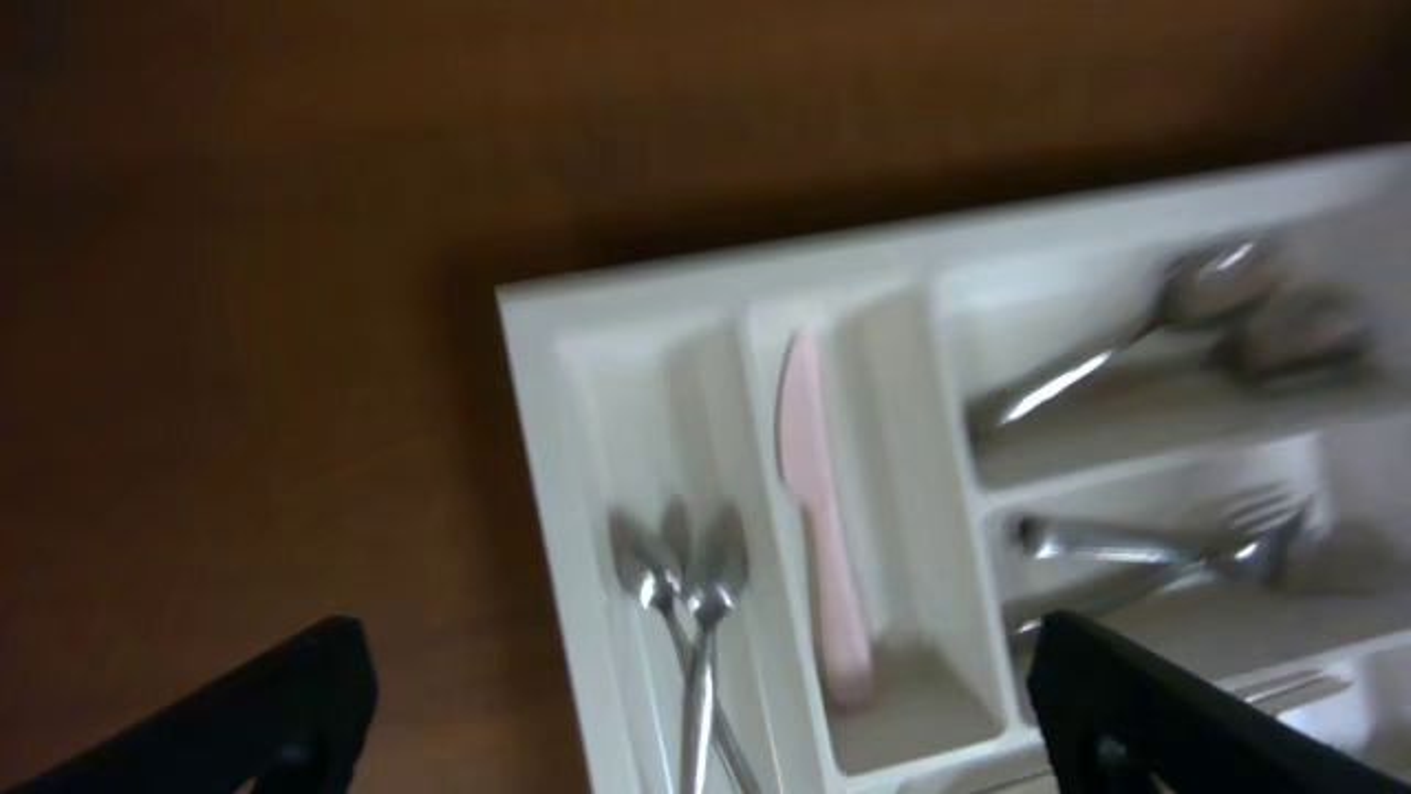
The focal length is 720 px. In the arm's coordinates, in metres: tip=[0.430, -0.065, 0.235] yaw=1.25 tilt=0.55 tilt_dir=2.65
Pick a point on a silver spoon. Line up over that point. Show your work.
Silver spoon: at (644, 559)
Going straight down, the gripper lands at: (651, 513)
Offset right in the picture: about -0.003 m
Offset up in the picture: about -0.021 m
Picture right, in the arm's axes = (cos(yaw), sin(yaw)) = (cos(1.25), sin(1.25)) = (0.315, 0.949)
Picture up, in the arm's axes = (-sin(yaw), cos(yaw)) = (-0.949, 0.315)
Move = offset right * picture right + offset up * picture up = -0.003 * (0.315, 0.949) + (-0.021) * (-0.949, 0.315) = (0.019, -0.009) m
Goal = tip + move = (0.430, -0.065) + (0.019, -0.009) = (0.449, -0.074) m
Distance to move = sqrt(0.019^2 + (-0.009)^2) = 0.021 m
Already lined up (within 0.02 m)? 0.021 >= 0.02, so no
